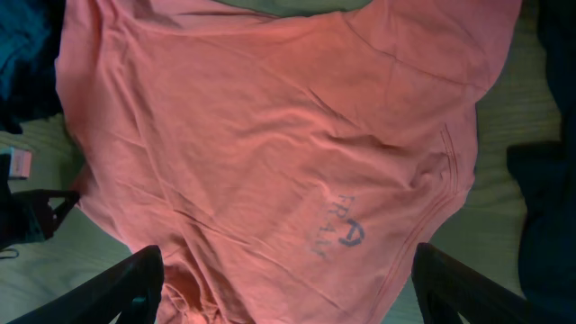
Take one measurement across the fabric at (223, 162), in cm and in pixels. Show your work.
Physical size ~ 56.7 cm
Opposite edges: (86, 162), (473, 162)
Size in the image = 473 - 86 = 387 px
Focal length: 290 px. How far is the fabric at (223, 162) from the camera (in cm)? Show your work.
Distance from the camera = focal length * physical size / size in the image = 290 * 56.7 / 387 = 42.5 cm
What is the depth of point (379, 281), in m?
0.373
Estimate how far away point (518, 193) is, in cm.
33.0
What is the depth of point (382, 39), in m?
0.358
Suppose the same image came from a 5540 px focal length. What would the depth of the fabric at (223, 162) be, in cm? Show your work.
Distance from the camera = focal length * physical size / size in the image = 5540 * 56.7 / 387 = 811.7 cm
